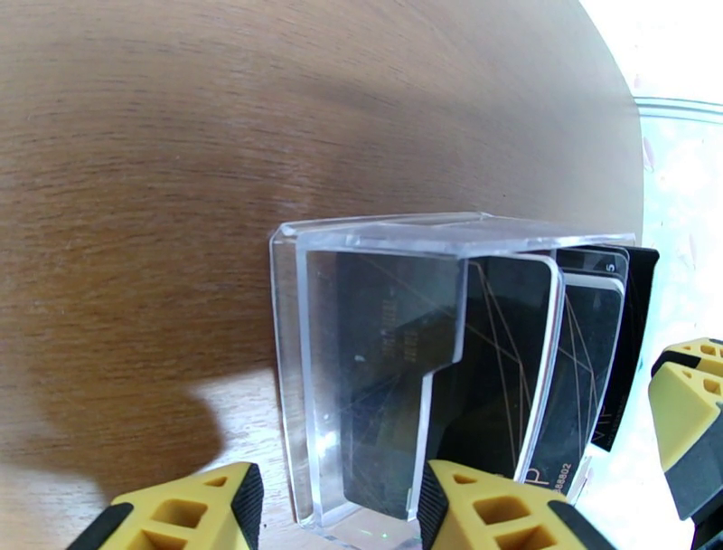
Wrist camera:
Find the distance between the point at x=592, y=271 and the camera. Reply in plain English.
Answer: Looking through the camera, the point at x=592, y=271 is about 0.095 meters away.
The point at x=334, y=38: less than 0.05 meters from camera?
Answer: no
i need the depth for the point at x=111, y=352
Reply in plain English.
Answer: The point at x=111, y=352 has a depth from the camera of 0.073 meters.
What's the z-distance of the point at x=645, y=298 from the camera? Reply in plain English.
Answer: The distance from the camera to the point at x=645, y=298 is 0.097 meters.
